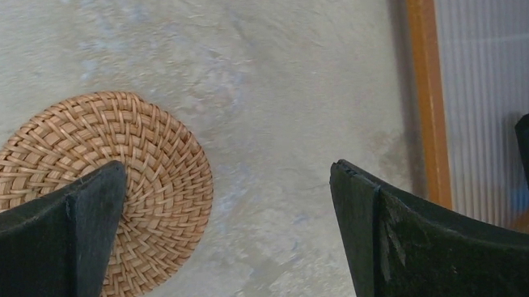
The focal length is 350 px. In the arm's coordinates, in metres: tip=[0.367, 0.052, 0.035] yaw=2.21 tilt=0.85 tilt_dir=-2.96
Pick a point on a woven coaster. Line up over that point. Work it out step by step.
Woven coaster: pixel (103, 127)
Spot straight below the gripper: (206, 156)
Gap right in the picture ≈ -0.045 m
Gap up in the picture ≈ 0.017 m
Picture right, in the arm's axes = (cos(yaw), sin(yaw)) = (cos(2.21), sin(2.21)) = (-0.597, 0.803)
Picture up, in the arm's axes = (-sin(yaw), cos(yaw)) = (-0.803, -0.597)
Move = gap right × picture right + gap up × picture up = -0.045 × (-0.597, 0.803) + 0.017 × (-0.803, -0.597) = (0.013, -0.046) m
Target = tip + move = (0.367, 0.052) + (0.013, -0.046) = (0.380, 0.006) m
Length of the move = √(0.013² + (-0.046)²) = 0.048 m
Already lined up (within 0.02 m)? 0.048 ≥ 0.02, so no
